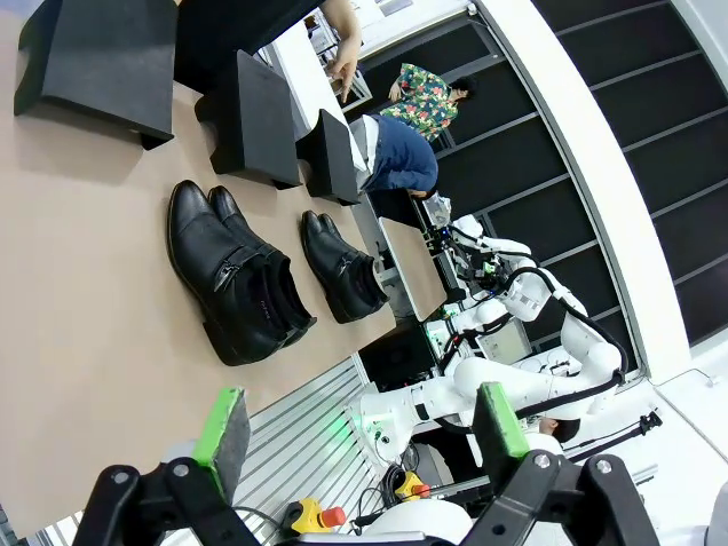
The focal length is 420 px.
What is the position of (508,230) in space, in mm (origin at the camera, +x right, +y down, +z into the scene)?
(1773, -523, 4867)

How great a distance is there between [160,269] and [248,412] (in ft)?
0.73

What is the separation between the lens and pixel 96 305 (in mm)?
371

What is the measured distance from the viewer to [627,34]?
3.74 metres

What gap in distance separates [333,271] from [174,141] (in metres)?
0.43

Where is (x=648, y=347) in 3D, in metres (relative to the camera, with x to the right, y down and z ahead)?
(3.296, 0.848, 3.969)

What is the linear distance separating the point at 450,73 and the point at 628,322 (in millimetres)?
3793

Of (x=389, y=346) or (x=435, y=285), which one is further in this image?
(x=435, y=285)

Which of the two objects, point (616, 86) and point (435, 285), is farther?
point (616, 86)

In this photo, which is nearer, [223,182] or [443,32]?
[223,182]

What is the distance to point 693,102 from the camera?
353.1cm

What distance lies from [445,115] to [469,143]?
1824 millimetres

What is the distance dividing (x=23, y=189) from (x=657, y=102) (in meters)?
5.47

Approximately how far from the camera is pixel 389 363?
2.29 metres

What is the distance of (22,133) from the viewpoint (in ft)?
1.07

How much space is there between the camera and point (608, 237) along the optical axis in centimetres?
417.8

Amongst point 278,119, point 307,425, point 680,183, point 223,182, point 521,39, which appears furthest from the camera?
point 521,39

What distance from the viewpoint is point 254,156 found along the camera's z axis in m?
0.70

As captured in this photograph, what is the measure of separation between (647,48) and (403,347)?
472.6 centimetres

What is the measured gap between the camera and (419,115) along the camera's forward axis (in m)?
3.18

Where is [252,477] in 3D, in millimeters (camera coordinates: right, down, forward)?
(-198, 361, 655)

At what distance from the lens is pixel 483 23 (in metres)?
4.65

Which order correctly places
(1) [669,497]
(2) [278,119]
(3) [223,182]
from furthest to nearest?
(1) [669,497] → (2) [278,119] → (3) [223,182]
